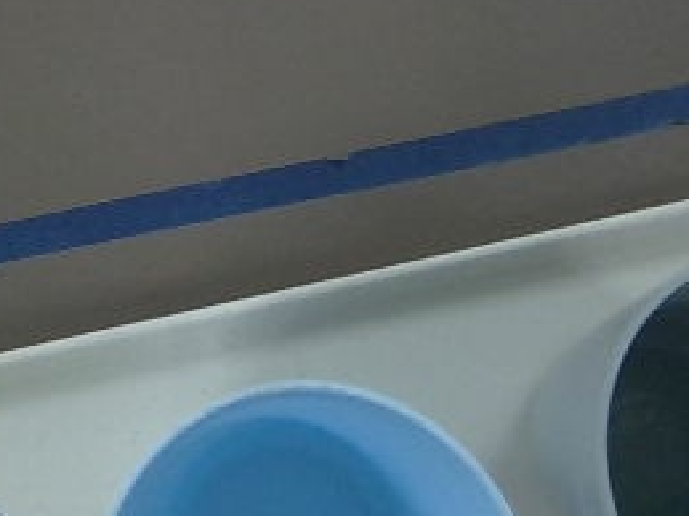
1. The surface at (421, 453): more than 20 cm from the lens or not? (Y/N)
Y
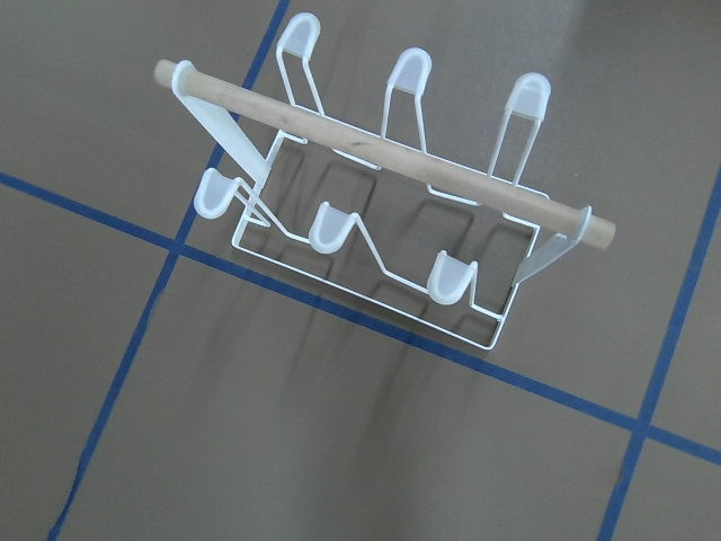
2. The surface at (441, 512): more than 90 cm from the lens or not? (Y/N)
N
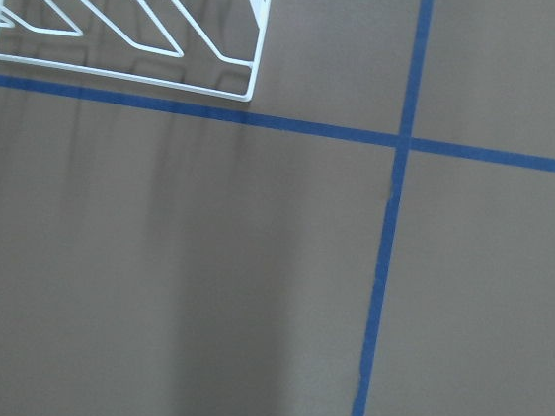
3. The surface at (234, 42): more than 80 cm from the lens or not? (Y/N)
N
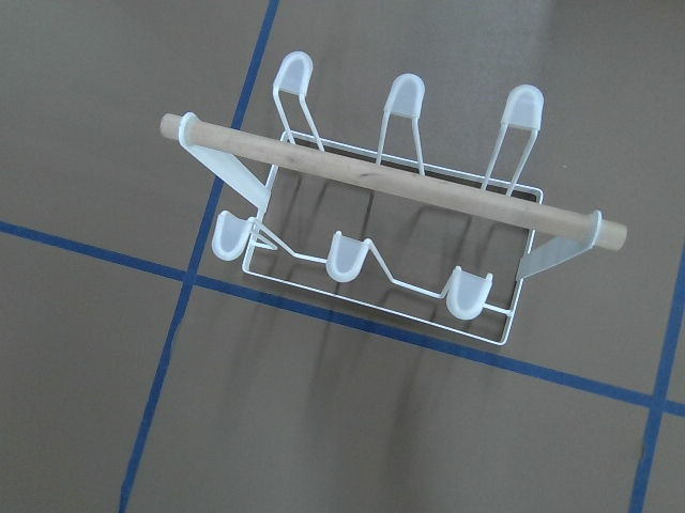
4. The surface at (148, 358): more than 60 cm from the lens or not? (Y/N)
N
